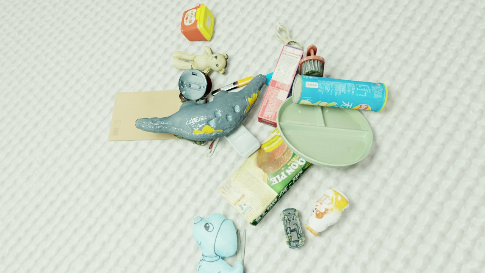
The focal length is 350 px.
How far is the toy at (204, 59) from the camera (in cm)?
97.4
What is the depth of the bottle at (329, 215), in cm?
76.7
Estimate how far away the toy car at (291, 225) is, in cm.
78.3
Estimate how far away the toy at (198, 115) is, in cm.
86.6
